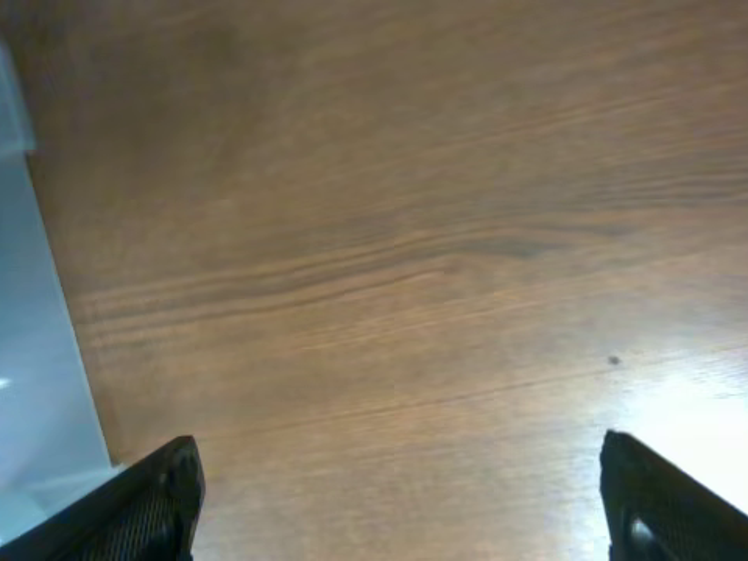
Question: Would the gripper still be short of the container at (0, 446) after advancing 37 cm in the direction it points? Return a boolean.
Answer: false

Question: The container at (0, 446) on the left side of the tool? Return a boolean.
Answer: true

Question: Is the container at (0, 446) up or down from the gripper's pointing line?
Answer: down

